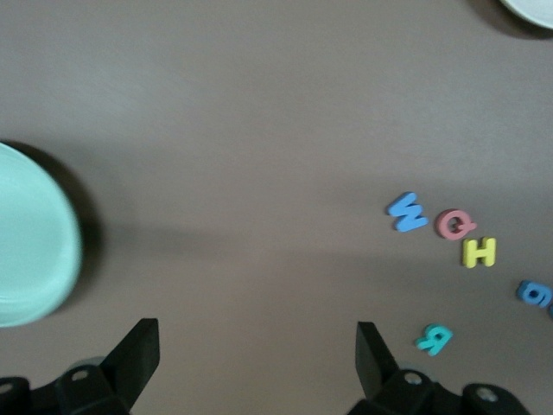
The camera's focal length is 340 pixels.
<question>Were the yellow h-like letter at pixel column 473, row 252 dragged directly away from the gripper, would it drift left or right in this view?</question>
<answer>right</answer>
<question>Does moving the yellow h-like letter at pixel column 473, row 252 to the image centre require increasing its x-coordinate?</question>
<answer>no</answer>
